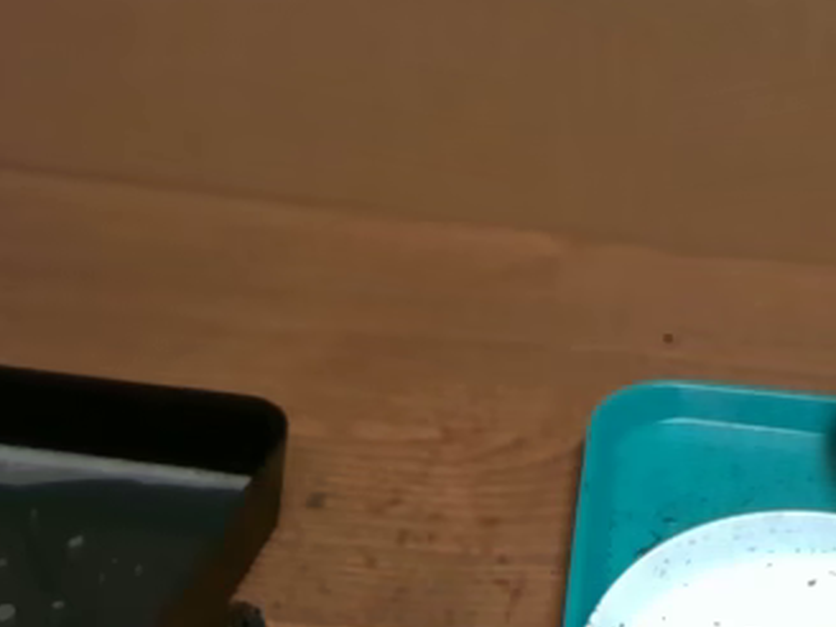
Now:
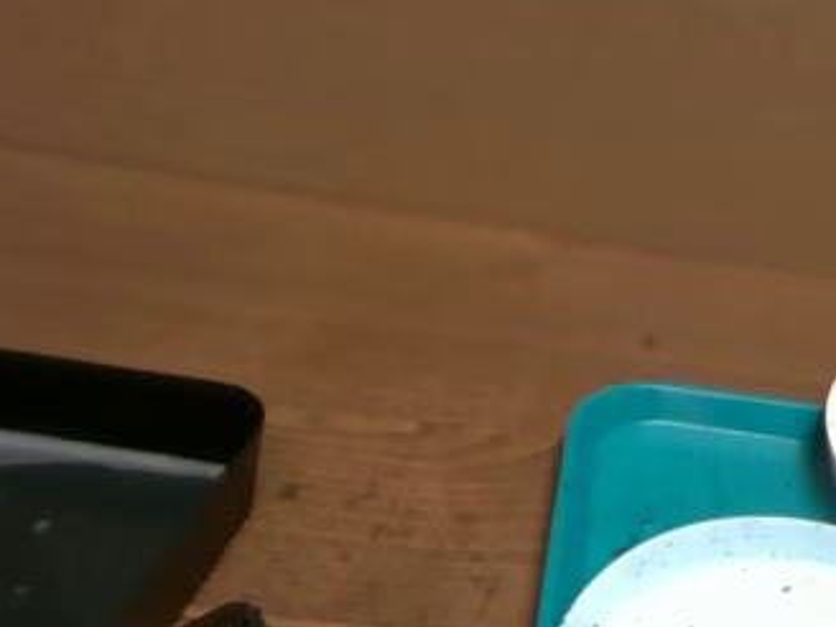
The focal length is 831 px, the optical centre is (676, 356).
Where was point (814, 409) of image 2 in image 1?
[835, 401]
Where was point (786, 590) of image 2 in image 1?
[812, 583]
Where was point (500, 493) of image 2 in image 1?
[523, 495]
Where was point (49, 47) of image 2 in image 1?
[68, 71]
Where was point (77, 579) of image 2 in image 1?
[111, 593]
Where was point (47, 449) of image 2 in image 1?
[78, 467]
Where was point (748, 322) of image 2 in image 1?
[765, 316]
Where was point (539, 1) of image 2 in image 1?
[545, 4]
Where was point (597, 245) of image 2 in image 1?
[612, 246]
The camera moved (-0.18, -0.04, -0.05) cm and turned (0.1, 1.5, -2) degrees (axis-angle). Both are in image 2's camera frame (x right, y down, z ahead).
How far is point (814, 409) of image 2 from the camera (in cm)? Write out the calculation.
In image 1: (835, 401)
Lens distortion: small
Without the rotation = (835, 401) rotated by (-0.1, -1.5, 2) degrees = (811, 407)
Shift in x = 811 − 814 = -3 px, too small to triangulate
Depth ≈ 43.1 cm
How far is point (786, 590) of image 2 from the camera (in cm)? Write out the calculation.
In image 1: (812, 583)
Lens distortion: small
Without the rotation = (812, 583) rotated by (-0.1, -1.5, 2) degrees = (782, 588)
Shift in x = 782 − 786 = -4 px, too small to triangulate
Depth ≈ 33.3 cm
